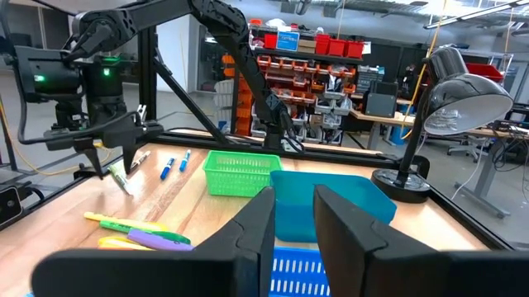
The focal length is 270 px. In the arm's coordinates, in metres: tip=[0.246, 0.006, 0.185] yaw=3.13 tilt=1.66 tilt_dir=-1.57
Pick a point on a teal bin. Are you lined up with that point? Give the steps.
Teal bin: at (293, 182)
Spot straight below the gripper: below the image
Gap right in the image ≈ 0.052 m
Gap up in the image ≈ 0.361 m
Image right, in the arm's axes = (cos(yaw), sin(yaw)) = (cos(3.13), sin(3.13)) = (-1.000, 0.012)
Image up, in the arm's axes = (-sin(yaw), cos(yaw)) = (-0.012, -1.000)
Move = gap right × image right + gap up × image up = 0.052 × (-1.000, 0.012) + 0.361 × (-0.012, -1.000) = (-0.056, -0.360) m
Goal = tip + move = (0.246, 0.006) + (-0.056, -0.360) = (0.190, -0.354) m
Length of the move = √((-0.056)² + (-0.360)²) = 0.364 m
Lined up (within 0.02 m)? 0.364 ≥ 0.02, so no
